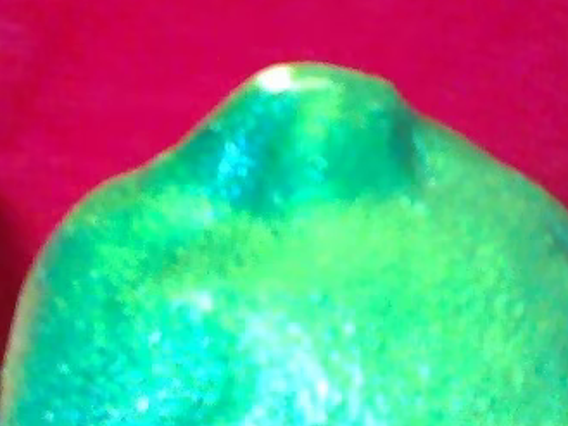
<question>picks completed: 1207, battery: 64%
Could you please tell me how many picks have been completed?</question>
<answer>1207 picks have been completed.</answer>
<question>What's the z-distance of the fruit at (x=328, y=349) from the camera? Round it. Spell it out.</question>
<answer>eight centimetres</answer>
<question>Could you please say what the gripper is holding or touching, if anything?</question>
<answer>No gripper can be seen in the view, so I can't tell whether it is holding or touching anything.</answer>
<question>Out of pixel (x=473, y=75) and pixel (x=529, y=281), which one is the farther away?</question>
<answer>pixel (x=473, y=75)</answer>
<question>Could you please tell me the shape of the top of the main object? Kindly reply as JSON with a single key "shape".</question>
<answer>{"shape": "rounded with a blunt bump at the top"}</answer>
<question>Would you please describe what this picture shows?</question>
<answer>A close-up of a shiny green, rounded object with a blunt bump at its top, possibly a lime or similar fruit, against a bright pinkish-red background.</answer>
